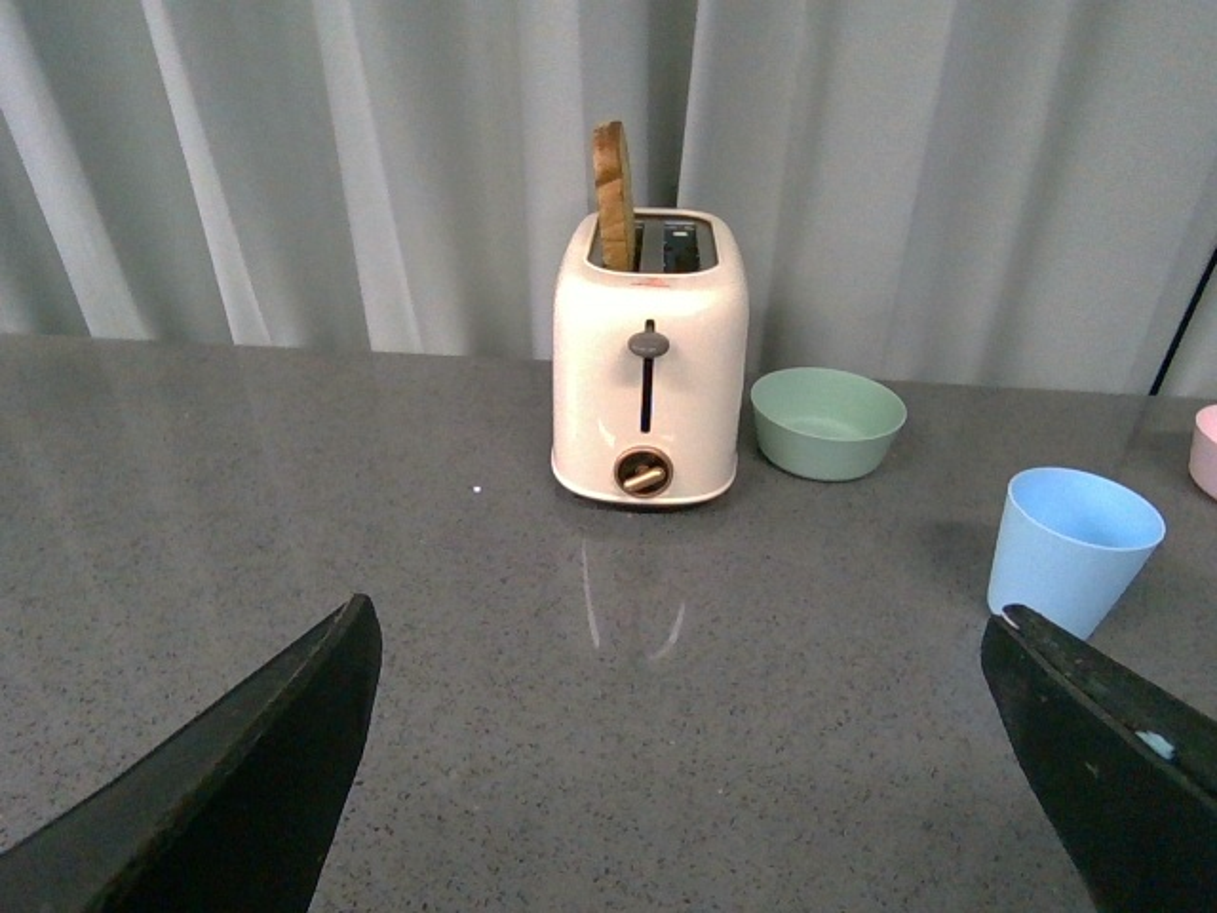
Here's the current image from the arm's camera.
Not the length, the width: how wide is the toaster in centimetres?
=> approximately 12.2 cm
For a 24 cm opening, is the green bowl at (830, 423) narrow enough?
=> yes
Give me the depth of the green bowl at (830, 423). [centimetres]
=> approximately 65.2 cm
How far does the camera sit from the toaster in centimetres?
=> approximately 45.1 cm
